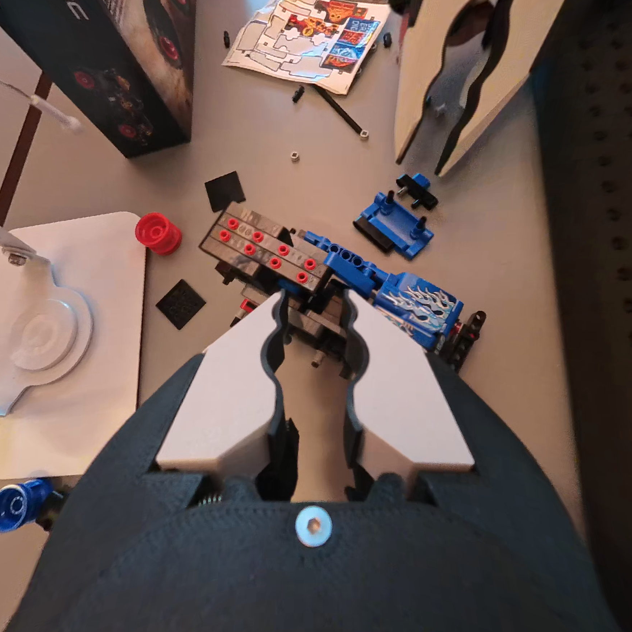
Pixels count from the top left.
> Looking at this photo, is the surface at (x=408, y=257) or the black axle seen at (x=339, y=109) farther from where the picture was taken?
The black axle seen at (x=339, y=109).
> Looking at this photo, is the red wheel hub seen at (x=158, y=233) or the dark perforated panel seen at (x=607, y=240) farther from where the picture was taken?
The red wheel hub.
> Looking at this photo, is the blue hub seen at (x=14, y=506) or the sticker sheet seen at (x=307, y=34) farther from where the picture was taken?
The sticker sheet.
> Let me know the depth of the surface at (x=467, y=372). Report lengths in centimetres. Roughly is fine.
21 centimetres.
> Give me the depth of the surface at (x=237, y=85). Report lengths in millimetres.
305 millimetres.
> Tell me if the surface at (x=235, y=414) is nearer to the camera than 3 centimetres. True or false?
False.
